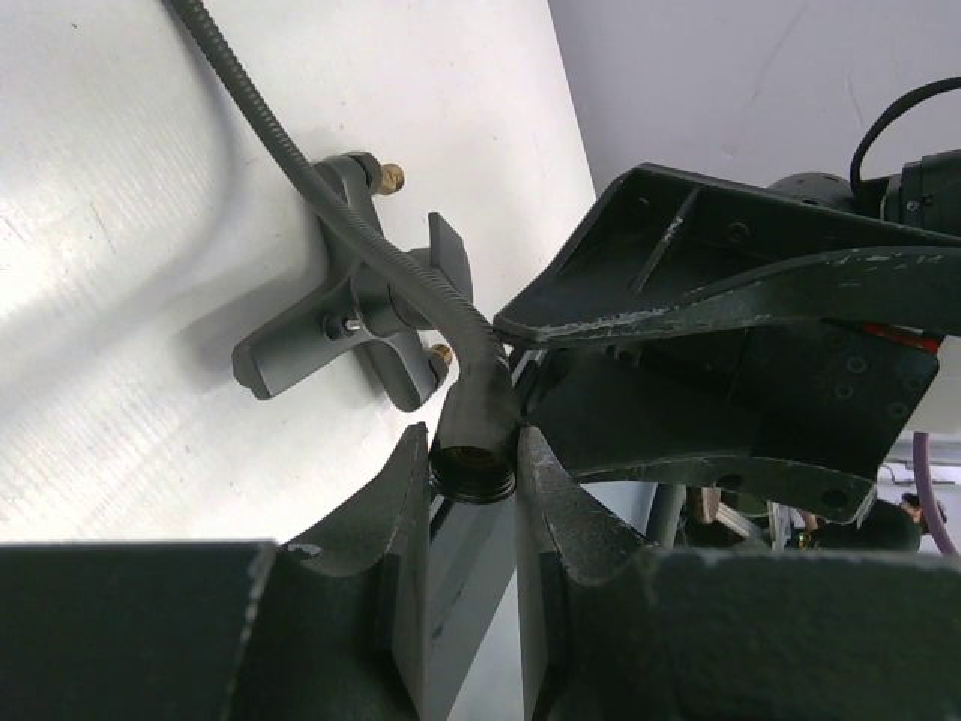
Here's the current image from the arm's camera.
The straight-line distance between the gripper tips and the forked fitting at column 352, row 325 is 0.199 m.
